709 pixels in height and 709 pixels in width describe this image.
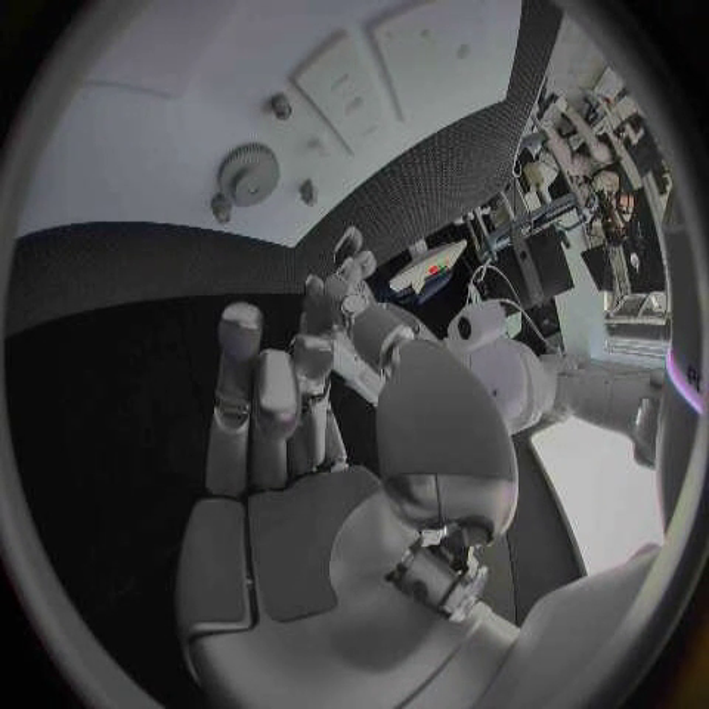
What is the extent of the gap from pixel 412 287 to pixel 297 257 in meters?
1.450

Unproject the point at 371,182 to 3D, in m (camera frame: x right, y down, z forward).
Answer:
(0.033, -0.205, 0.254)

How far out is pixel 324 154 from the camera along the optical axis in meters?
0.174

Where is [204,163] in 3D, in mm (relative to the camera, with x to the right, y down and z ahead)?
(-125, -132, 113)

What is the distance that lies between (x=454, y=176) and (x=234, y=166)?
0.377 m

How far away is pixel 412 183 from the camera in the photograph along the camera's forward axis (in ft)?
0.950

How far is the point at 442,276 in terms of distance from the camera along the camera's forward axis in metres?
1.607

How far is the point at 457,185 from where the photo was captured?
32.9cm

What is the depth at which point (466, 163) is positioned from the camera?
0.262 meters

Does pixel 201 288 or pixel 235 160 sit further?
pixel 201 288

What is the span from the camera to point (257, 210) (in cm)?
20.5

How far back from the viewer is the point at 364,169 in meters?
0.220

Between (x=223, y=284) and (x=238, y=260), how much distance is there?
63 mm

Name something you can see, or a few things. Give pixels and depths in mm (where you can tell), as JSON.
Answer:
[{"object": "gear", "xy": [247, 173], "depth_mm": 137}, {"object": "board", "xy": [146, 148]}]

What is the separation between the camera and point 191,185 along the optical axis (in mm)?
122

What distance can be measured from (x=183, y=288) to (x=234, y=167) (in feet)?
0.689

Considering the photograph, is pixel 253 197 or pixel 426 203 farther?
pixel 426 203

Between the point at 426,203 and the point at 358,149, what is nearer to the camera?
the point at 358,149
